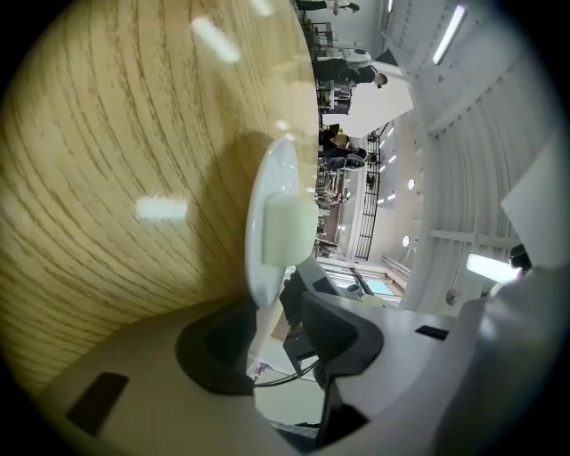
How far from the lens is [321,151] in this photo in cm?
212.2

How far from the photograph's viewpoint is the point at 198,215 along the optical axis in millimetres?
57

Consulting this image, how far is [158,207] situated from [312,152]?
0.366 meters

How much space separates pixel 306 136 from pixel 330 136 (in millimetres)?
2399

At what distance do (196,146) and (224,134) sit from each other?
0.020 metres

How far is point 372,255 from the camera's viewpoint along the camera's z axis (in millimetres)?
5921

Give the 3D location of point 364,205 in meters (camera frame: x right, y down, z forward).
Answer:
(4.098, -1.151, 5.949)

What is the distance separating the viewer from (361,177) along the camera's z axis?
19.026ft

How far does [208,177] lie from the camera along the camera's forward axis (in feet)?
0.190

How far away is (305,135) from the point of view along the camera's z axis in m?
0.228

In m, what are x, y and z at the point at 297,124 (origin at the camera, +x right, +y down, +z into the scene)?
(0.022, -0.151, 0.164)

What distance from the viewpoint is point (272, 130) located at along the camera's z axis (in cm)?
10.6

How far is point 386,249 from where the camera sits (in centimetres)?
558.2

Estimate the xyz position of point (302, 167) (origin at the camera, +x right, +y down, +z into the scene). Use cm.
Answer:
(4.2, -12.2, 25.3)

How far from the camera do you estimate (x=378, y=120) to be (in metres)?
3.294

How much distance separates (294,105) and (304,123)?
70mm

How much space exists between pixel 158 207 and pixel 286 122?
15.4 cm
